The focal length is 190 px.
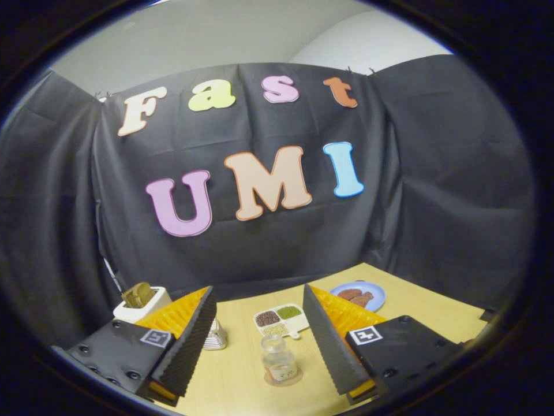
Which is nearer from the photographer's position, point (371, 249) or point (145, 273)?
point (145, 273)

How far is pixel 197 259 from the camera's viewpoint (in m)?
0.705

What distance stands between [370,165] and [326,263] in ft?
2.032

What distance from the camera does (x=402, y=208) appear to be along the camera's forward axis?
946mm

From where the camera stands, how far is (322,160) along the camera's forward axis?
0.836 meters

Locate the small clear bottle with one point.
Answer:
[279, 359]

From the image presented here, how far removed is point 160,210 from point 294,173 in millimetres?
588

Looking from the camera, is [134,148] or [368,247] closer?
[134,148]

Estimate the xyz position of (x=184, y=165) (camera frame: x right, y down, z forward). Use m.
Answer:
(-0.371, -0.202, 0.689)

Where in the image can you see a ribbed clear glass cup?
(214,336)

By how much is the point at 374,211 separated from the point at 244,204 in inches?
26.37

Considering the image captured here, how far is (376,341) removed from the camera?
0.054 meters

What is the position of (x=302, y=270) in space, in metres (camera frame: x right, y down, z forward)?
(0.120, 0.326, 0.815)

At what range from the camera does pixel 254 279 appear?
764mm

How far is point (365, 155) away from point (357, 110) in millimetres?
344

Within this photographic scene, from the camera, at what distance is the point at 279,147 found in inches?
30.94

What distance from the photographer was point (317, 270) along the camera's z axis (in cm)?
83.1

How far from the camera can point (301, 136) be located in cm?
81.3

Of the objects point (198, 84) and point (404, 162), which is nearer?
point (198, 84)
